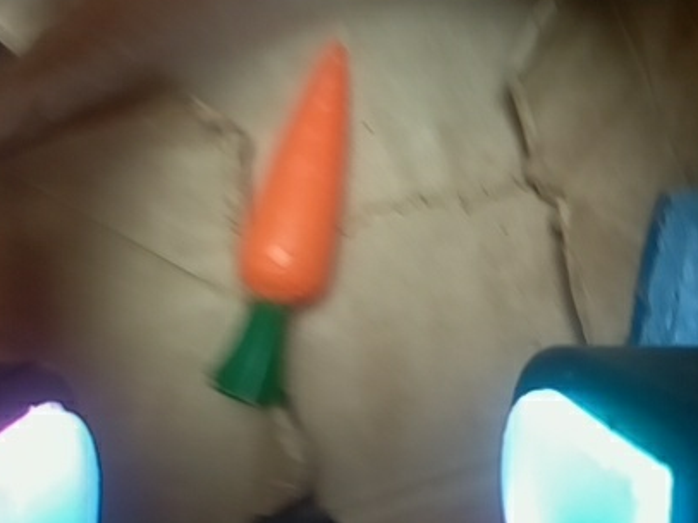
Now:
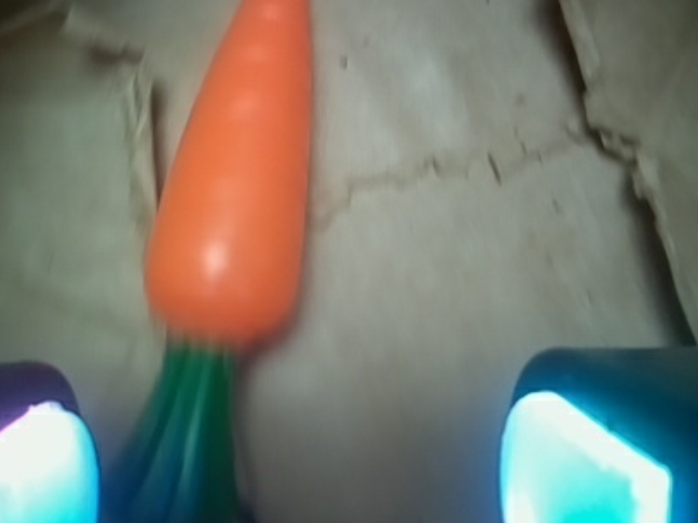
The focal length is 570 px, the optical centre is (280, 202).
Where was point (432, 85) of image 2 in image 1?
[426, 146]
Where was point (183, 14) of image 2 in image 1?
[265, 92]
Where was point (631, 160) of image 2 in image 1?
[556, 205]
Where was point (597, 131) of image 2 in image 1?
[534, 184]
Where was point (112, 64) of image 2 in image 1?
[220, 132]
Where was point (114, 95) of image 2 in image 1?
[219, 148]
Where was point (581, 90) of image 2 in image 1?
[526, 156]
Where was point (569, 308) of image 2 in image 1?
[505, 298]
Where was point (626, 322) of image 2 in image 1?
[544, 308]
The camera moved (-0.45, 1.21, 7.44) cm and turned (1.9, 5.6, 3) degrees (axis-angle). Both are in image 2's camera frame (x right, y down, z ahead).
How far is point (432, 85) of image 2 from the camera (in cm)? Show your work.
Same point in image 1: (426, 146)
Lens distortion: small
Without the rotation = (426, 146) rotated by (-1.9, -5.6, -3) degrees = (365, 160)
Parallax in y = 160 − 85 = 75 px
Pixels from centre = 160 − 202 = -42 px
Depth = (focal length × move down − pixels from centre × move ahead) / parallax = (570 × 1.21 − (-42) × 7.44) / 75 = (689.7 − (-312.48)) / 75 = 1002.18 / 75 = 13.4 cm
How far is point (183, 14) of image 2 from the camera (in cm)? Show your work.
Same point in image 1: (265, 92)
Lens distortion: small
Without the rotation = (265, 92) rotated by (-1.9, -5.6, -3) degrees = (204, 113)
Parallax in y = 113 − 14 = 99 px
Pixels from centre = 113 − 202 = -89 px
Depth = (focal length × move down − pixels from centre × move ahead) / parallax = (570 × 1.21 − (-89) × 7.44) / 99 = (689.7 − (-662.16)) / 99 = 1351.86 / 99 = 13.7 cm
